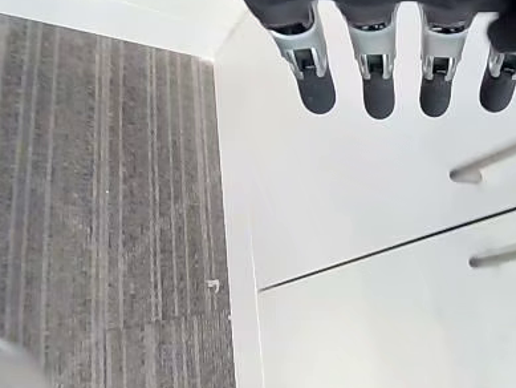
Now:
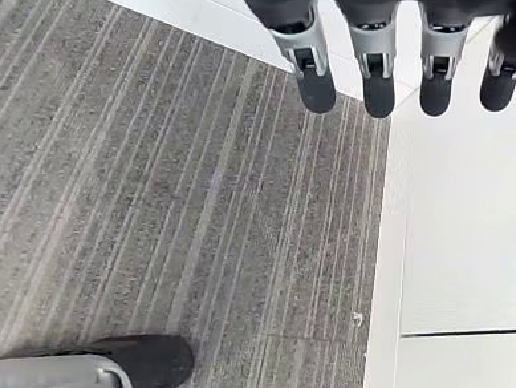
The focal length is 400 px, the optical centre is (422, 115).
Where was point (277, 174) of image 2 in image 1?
[72, 154]
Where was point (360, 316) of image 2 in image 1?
[215, 283]
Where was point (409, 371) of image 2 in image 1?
[272, 320]
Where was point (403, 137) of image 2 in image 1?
[232, 87]
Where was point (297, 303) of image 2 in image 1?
[135, 290]
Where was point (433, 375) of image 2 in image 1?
[292, 317]
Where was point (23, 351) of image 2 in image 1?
out of view
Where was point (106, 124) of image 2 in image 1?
out of view
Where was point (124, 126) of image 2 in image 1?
out of view
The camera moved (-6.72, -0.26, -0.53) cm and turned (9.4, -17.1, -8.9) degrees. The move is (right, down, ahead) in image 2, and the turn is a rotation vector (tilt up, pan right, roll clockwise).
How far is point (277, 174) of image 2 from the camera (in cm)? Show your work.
Same point in image 1: (72, 154)
Lens distortion: small
With the camera's turn undone = (72, 154) rotated by (-9.4, 17.1, 8.9) degrees = (233, 171)
Shift in x = 233 - 277 = -44 px
Pixels from centre = 233 - 422 = -189 px
Depth = (focal length × move right - pixels from centre × move ahead) / shift = (400 × (-6.72) - (-189) × (-0.53)) / (-44) = (-2688 - 100.17) / (-44) = -2788.17 / (-44) = 63.4 cm
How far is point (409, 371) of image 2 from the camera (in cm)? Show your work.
Same point in image 1: (272, 320)
Lens distortion: small
With the camera's turn undone = (272, 320) rotated by (-9.4, 17.1, 8.9) degrees = (355, 372)
Shift in x = 355 - 409 = -54 px
Pixels from centre = 355 - 422 = -67 px
Depth = (focal length × move right - pixels from centre × move ahead) / shift = (400 × (-6.72) - (-67) × (-0.53)) / (-54) = (-2688 - 35.51) / (-54) = -2723.51 / (-54) = 50.4 cm
